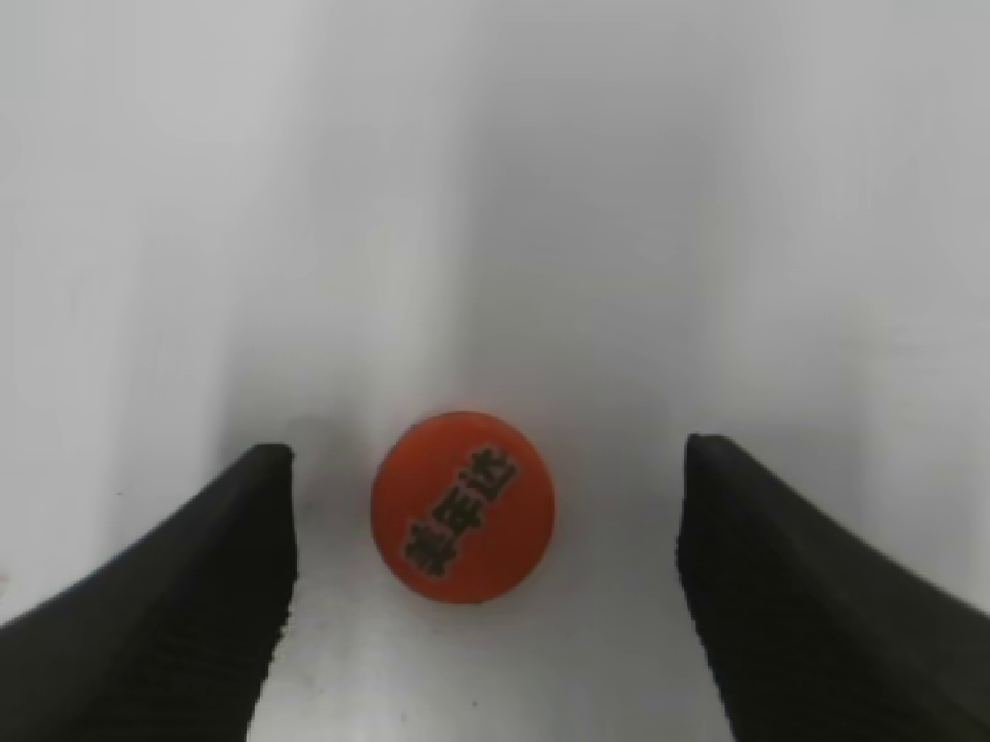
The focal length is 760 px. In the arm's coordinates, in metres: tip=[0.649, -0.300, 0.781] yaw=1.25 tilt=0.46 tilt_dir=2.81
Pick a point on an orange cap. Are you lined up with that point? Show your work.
Orange cap: at (461, 498)
Spot straight below the gripper: (491, 502)
Gap right in the image ≈ -0.005 m
Gap up in the image ≈ 0.002 m
Image right, in the arm's axes = (cos(yaw), sin(yaw)) = (cos(1.25), sin(1.25)) = (0.315, 0.949)
Image up, in the arm's axes = (-sin(yaw), cos(yaw)) = (-0.949, 0.315)
Move = gap right × image right + gap up × image up = -0.005 × (0.315, 0.949) + 0.002 × (-0.949, 0.315) = (-0.003, -0.004) m
Goal = tip + move = (0.649, -0.300) + (-0.003, -0.004) = (0.646, -0.304) m
Distance to move = √((-0.003)² + (-0.004)²) = 0.005 m
Lined up (within 0.02 m)? 0.005 < 0.02, so yes
